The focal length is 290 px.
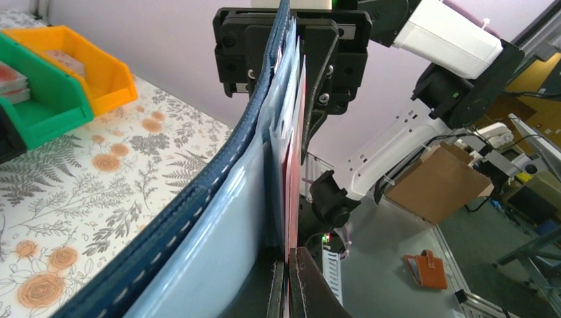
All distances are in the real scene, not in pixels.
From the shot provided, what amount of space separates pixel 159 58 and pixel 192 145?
290 millimetres

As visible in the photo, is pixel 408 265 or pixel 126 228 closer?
pixel 126 228

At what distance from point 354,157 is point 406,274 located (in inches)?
14.79

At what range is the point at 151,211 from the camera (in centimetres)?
46.2

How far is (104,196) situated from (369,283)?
52.5 cm

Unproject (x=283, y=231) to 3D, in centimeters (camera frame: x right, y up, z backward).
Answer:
(0.1, -2.4, -9.6)

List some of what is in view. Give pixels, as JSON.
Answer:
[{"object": "green bin", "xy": [44, 113]}]

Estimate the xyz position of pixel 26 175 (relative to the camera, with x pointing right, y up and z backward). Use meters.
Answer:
(-0.354, -0.022, -0.398)

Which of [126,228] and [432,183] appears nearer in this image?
[126,228]

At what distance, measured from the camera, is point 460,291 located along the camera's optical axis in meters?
0.734

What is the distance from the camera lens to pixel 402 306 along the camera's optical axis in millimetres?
607

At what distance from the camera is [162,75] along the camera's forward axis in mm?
772

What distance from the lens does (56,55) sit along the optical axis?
545 mm

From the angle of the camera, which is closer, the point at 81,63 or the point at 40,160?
the point at 40,160

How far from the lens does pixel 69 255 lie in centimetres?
35.6

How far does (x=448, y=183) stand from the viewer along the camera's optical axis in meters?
0.881

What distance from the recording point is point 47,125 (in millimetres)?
428

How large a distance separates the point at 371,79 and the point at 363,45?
0.590 meters
